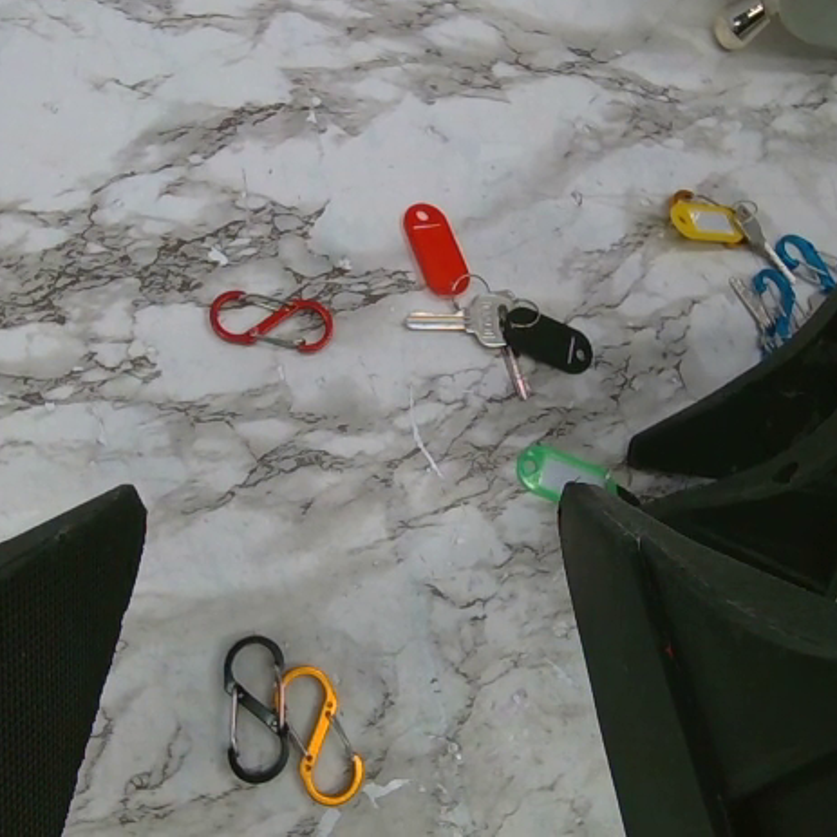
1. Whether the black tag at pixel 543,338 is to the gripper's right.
Yes.
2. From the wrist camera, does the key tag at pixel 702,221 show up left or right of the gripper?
Right.
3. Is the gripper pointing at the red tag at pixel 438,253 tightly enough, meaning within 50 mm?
No.
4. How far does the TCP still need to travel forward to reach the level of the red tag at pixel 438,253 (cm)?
18.3 cm.
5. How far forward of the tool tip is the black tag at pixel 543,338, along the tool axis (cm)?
15.5 cm.
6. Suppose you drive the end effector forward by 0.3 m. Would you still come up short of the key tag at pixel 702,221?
No.
